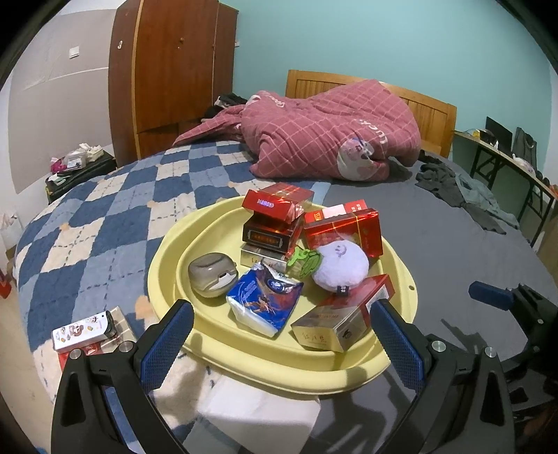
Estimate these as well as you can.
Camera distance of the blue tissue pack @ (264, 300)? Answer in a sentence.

Relative to the camera, the blue tissue pack @ (264, 300) sits at a depth of 19.1 centimeters.

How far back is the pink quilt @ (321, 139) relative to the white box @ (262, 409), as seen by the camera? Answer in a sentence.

The distance from the camera to the pink quilt @ (321, 139) minus the distance to the white box @ (262, 409) comes out to 33.7 centimeters.

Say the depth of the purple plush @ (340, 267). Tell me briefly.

The scene depth at the purple plush @ (340, 267) is 19.1 centimeters.

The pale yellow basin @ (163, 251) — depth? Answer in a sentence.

The z-distance from the camera to the pale yellow basin @ (163, 251) is 20.9 centimeters.

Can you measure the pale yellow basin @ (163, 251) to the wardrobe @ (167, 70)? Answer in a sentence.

Measured in 3D, the distance from the pale yellow basin @ (163, 251) to the wardrobe @ (167, 70) is 145.8 centimeters.

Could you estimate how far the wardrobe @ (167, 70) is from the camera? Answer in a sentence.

Looking through the camera, the wardrobe @ (167, 70) is about 93.2 centimeters away.

